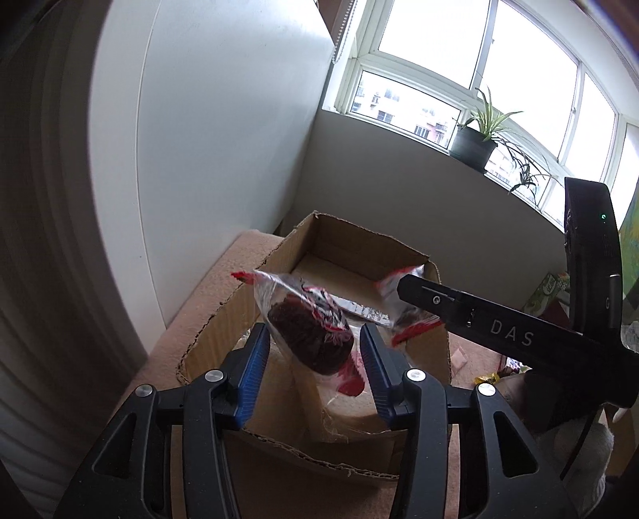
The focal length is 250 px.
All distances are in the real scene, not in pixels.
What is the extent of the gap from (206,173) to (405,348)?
0.26 m

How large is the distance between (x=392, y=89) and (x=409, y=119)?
0.685ft

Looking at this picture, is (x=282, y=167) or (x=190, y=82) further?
(x=282, y=167)

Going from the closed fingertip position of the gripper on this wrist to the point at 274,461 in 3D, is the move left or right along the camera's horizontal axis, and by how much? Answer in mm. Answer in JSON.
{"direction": "left", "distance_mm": 27}

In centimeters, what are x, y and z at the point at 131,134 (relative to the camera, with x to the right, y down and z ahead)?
(-9.8, -7.0, 9.0)

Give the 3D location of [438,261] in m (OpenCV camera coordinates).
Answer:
(0.430, -0.014, 0.780)

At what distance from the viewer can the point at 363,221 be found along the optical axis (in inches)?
29.60

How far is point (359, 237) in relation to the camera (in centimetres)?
30.1

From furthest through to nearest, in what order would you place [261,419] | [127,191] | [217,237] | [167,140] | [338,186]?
[338,186] → [217,237] → [261,419] → [167,140] → [127,191]

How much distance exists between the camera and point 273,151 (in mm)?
380

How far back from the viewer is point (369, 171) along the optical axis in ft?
2.18

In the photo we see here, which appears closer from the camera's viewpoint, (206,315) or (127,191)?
(127,191)

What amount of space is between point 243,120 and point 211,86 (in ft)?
0.28

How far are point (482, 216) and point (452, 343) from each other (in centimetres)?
61.1

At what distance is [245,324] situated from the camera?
195 millimetres

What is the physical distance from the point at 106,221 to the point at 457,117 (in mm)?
1618

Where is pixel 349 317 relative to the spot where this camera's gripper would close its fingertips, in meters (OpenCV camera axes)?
(0.036, 0.020, 0.122)

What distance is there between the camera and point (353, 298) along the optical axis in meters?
0.28

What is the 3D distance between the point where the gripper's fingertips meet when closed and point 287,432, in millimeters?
90

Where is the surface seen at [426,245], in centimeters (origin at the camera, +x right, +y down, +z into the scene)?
(37.0, -6.5, 75.8)

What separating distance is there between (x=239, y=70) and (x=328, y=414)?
0.28m

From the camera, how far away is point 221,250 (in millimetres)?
301

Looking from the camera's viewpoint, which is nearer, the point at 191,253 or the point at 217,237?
the point at 191,253

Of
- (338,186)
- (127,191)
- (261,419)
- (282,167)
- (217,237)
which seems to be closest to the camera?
(127,191)

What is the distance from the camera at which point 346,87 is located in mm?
1068

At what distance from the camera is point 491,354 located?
25.9 centimetres

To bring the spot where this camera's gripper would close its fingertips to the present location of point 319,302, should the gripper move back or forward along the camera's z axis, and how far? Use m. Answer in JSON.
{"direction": "back", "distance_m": 0.022}
